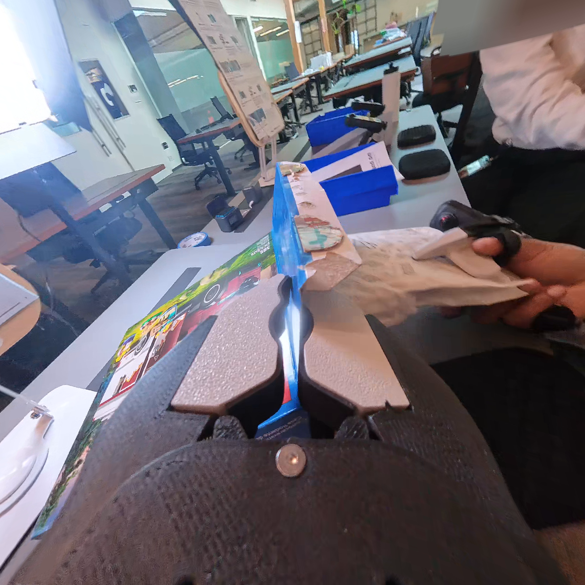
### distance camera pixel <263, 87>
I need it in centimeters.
94.1 cm

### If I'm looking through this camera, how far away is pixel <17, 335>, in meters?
0.280 m

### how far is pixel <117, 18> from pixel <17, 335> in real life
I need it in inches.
258.6 in

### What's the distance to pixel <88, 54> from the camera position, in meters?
4.009 m

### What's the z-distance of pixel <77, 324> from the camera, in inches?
65.6 in

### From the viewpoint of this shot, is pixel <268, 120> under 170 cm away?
Yes

